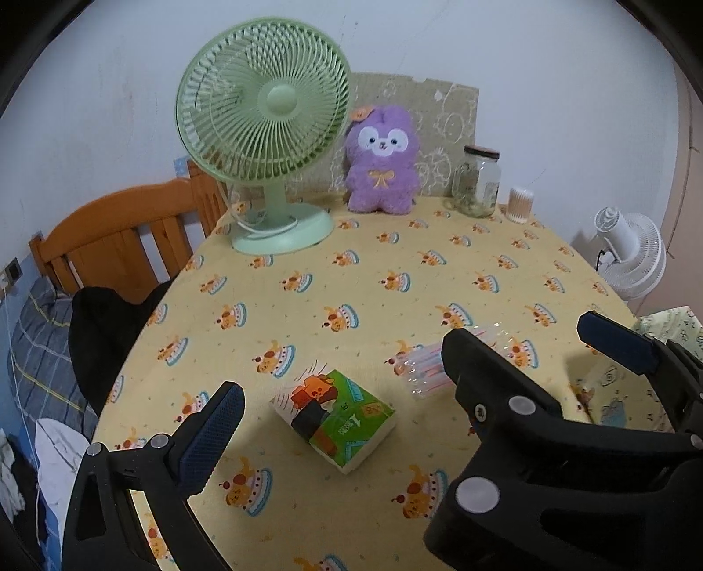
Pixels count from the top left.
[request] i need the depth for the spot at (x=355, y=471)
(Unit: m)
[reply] ~0.16 meters
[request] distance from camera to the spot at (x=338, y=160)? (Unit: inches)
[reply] ~20 inches
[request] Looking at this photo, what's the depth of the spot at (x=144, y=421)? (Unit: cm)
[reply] ~17 centimeters
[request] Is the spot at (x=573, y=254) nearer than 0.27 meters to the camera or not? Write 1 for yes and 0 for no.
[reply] 0
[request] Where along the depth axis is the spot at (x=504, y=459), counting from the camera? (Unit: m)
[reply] ~0.04 meters
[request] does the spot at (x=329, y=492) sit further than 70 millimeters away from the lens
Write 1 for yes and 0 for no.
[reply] 1
